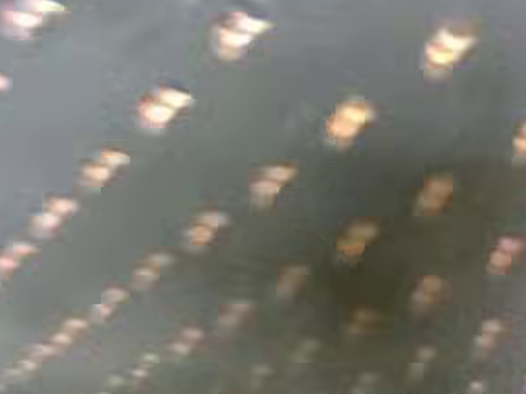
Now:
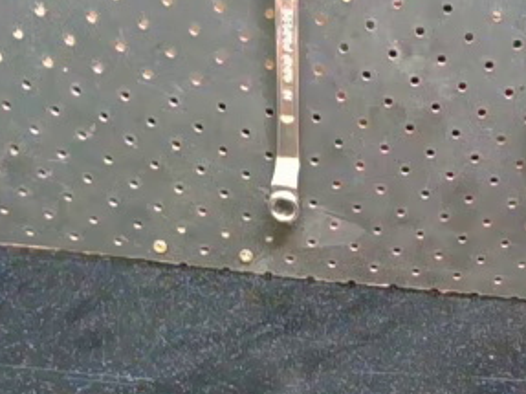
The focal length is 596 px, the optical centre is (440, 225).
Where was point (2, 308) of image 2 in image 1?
out of view
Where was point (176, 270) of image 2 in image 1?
out of view
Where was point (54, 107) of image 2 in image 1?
out of view
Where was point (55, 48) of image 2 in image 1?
out of view
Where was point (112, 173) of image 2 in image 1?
out of view
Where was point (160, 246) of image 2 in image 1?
out of view
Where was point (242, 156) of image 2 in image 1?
out of view
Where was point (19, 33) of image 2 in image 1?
out of view
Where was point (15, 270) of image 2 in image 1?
out of view
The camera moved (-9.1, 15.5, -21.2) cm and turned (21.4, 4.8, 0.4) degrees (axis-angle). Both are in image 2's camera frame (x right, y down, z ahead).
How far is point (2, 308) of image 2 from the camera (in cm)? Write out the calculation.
In image 1: out of view, so can't triangulate
Depth by eye ≈ 31.8 cm
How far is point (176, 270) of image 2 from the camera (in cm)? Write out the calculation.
In image 1: out of view, so can't triangulate
Depth by eye ≈ 36.5 cm
